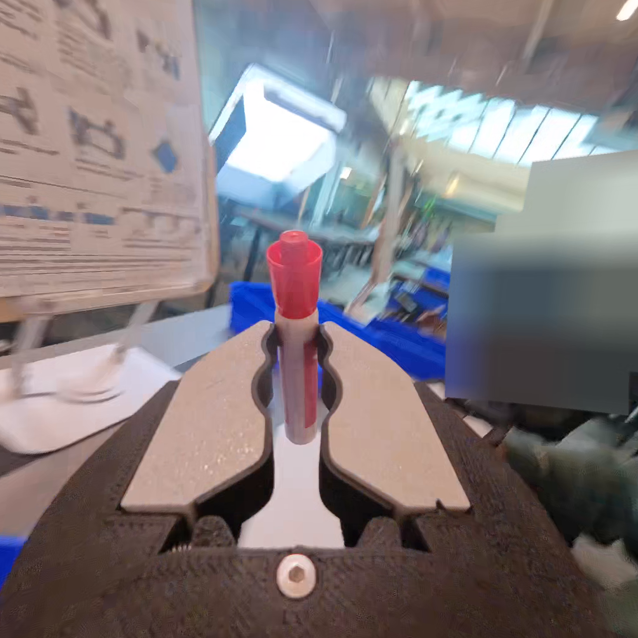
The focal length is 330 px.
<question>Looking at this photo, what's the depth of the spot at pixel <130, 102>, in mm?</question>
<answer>365 mm</answer>
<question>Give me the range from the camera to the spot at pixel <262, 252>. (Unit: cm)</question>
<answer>432.3 cm</answer>
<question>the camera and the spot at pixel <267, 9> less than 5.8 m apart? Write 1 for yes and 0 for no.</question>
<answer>1</answer>
